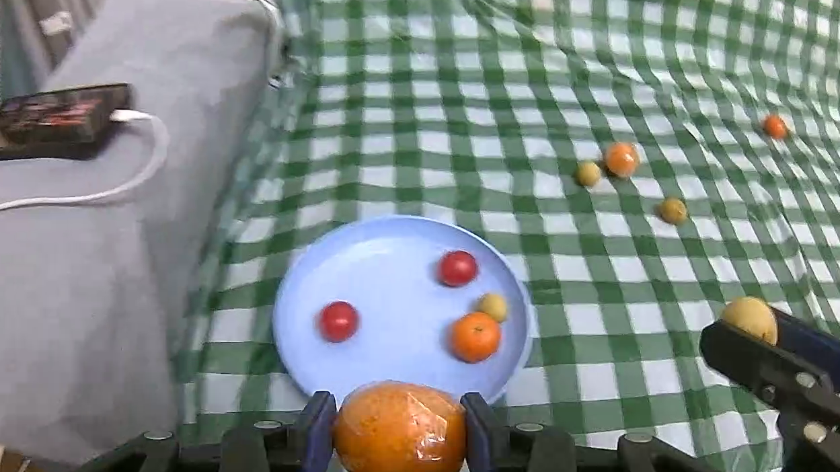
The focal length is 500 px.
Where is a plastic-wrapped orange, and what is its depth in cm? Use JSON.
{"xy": [397, 436], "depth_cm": 12.0}
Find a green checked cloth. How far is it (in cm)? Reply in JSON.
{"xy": [498, 8], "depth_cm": 61.8}
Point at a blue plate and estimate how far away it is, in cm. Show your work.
Pixel: (378, 266)
Edge pixels: (274, 308), (531, 309)
Size in pixels = sqrt((531 - 274)^2 + (309 - 308)^2) = 257 px
Physical size: about 20.3 cm
Depth = focal length * physical size / size in pixels = 500 * 20.3 / 257 = 39.5 cm
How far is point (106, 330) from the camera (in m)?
0.275
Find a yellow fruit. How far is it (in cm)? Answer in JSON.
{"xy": [748, 315], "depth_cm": 15.5}
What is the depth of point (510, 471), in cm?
9.5
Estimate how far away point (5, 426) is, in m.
0.204
